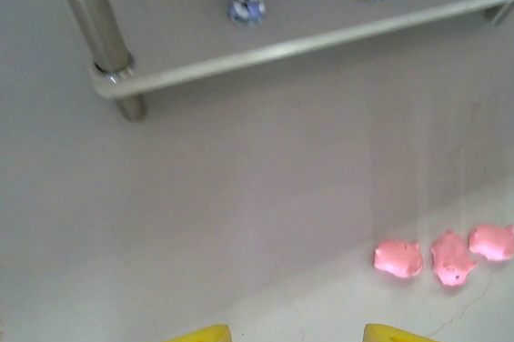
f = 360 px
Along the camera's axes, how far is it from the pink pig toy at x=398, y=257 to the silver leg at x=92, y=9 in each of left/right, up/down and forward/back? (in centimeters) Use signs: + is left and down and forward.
(21.4, -16.4, -8.9)
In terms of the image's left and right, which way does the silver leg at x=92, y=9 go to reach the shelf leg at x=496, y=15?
right
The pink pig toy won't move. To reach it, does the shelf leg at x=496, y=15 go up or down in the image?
down
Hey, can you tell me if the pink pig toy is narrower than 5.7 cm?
Yes.
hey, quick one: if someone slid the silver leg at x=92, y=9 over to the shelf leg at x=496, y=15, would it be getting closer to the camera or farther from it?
farther
